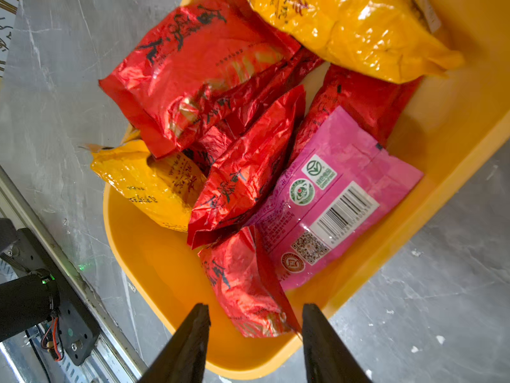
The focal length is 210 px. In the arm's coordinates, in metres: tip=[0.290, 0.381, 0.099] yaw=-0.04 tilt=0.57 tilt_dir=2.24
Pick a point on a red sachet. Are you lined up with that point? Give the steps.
Red sachet: pixel (237, 266)
Going straight down, the gripper lands at: (261, 301)
Offset right in the picture ~ -0.014 m
Offset up in the picture ~ 0.013 m
Picture right, in the arm's axes = (cos(yaw), sin(yaw)) = (cos(-0.04), sin(-0.04)) = (0.999, -0.040)
Picture up, in the arm's axes = (-sin(yaw), cos(yaw)) = (0.040, 0.999)
Move = offset right * picture right + offset up * picture up = -0.014 * (0.999, -0.040) + 0.013 * (0.040, 0.999) = (-0.013, 0.014) m
New position = tip + move = (0.290, 0.381) + (-0.013, 0.014) = (0.277, 0.395) m
Distance to move = sqrt((-0.013)**2 + 0.014**2) = 0.019 m
Lined up (within 0.02 m)? 0.019 < 0.02, so yes
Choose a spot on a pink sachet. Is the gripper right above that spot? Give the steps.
Pink sachet: pixel (344, 182)
Going straight down, the gripper lands at: (261, 301)
Offset right in the picture ~ 0.037 m
Offset up in the picture ~ 0.055 m
Picture right, in the arm's axes = (cos(yaw), sin(yaw)) = (cos(-0.04), sin(-0.04)) = (0.999, -0.040)
Picture up, in the arm's axes = (-sin(yaw), cos(yaw)) = (0.040, 0.999)
Move = offset right * picture right + offset up * picture up = 0.037 * (0.999, -0.040) + 0.055 * (0.040, 0.999) = (0.039, 0.053) m
New position = tip + move = (0.290, 0.381) + (0.039, 0.053) = (0.329, 0.434) m
Distance to move = sqrt(0.039**2 + 0.053**2) = 0.066 m
Lined up (within 0.02 m)? 0.066 >= 0.02, so no
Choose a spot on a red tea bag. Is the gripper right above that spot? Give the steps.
Red tea bag: pixel (180, 81)
Going straight down, the gripper lands at: (261, 301)
Offset right in the picture ~ -0.042 m
Offset up in the picture ~ 0.101 m
Picture right, in the arm's axes = (cos(yaw), sin(yaw)) = (cos(-0.04), sin(-0.04)) = (0.999, -0.040)
Picture up, in the arm's axes = (-sin(yaw), cos(yaw)) = (0.040, 0.999)
Move = offset right * picture right + offset up * picture up = -0.042 * (0.999, -0.040) + 0.101 * (0.040, 0.999) = (-0.038, 0.103) m
New position = tip + move = (0.290, 0.381) + (-0.038, 0.103) = (0.252, 0.484) m
Distance to move = sqrt((-0.038)**2 + 0.103**2) = 0.110 m
Lined up (within 0.02 m)? 0.110 >= 0.02, so no
